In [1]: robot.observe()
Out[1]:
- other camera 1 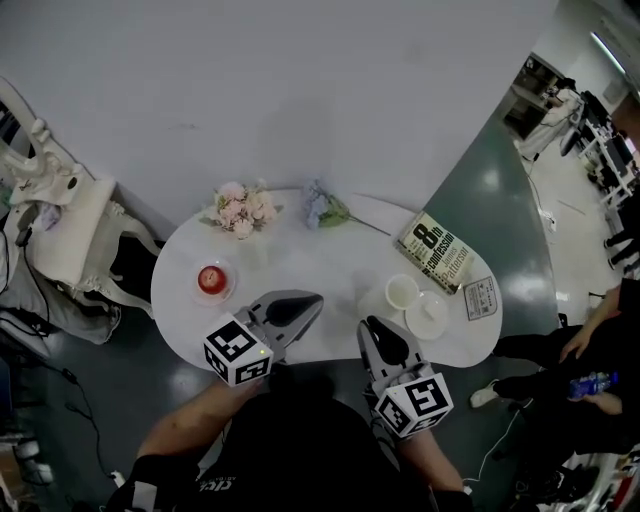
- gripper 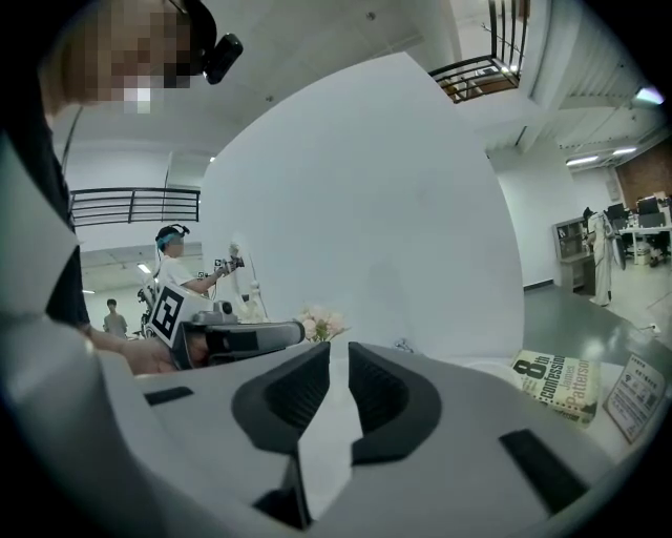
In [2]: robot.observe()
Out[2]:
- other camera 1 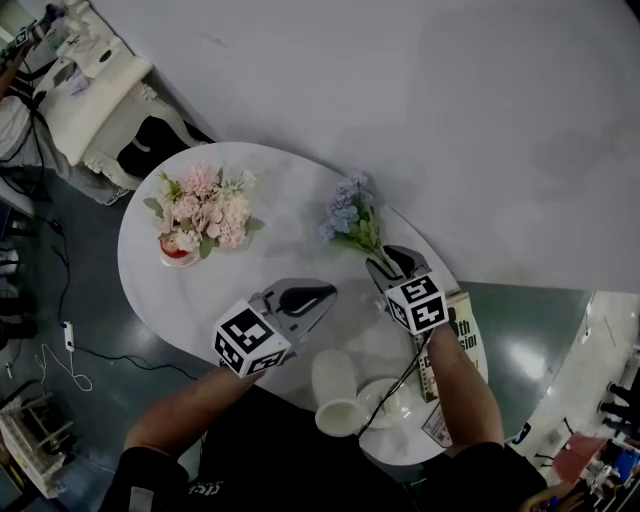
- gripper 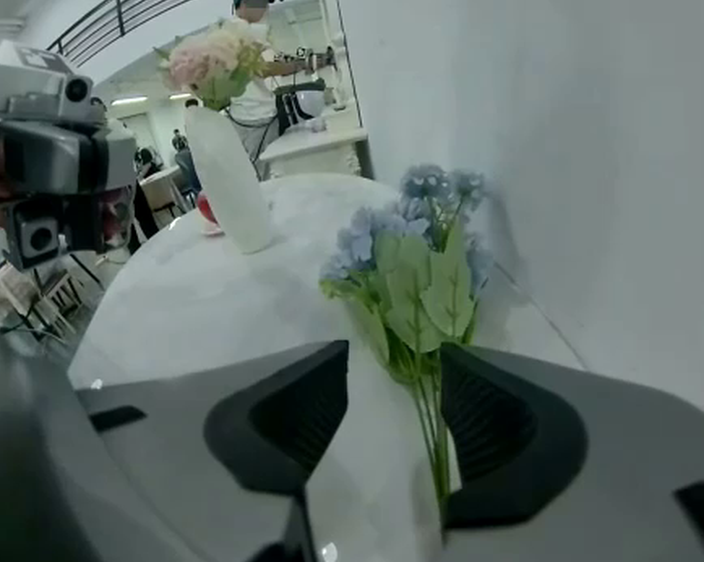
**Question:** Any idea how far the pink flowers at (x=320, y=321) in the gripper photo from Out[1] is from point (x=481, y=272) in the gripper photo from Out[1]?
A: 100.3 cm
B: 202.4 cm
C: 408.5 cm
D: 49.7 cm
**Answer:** D

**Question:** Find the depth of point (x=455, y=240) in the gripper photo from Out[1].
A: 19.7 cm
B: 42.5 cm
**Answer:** B

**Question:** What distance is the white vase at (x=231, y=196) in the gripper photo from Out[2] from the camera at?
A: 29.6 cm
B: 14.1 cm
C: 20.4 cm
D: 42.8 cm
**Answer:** A

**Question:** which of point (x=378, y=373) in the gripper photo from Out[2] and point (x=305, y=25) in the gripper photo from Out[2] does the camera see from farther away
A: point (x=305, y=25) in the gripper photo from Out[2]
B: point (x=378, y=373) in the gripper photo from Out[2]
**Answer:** A

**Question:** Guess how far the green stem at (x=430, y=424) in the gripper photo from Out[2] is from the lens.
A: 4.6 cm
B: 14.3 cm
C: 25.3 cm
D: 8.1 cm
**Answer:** B

